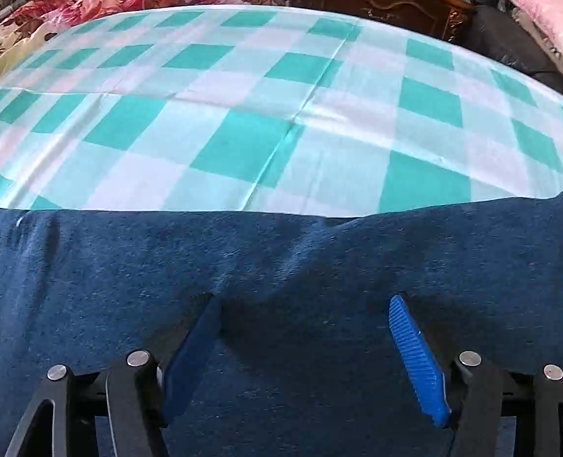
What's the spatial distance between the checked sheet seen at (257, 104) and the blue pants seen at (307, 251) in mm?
About 131 millimeters.
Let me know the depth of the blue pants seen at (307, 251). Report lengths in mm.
About 125 millimeters.
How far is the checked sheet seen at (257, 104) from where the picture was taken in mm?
About 206 millimeters.
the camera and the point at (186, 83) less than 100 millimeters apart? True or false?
False.
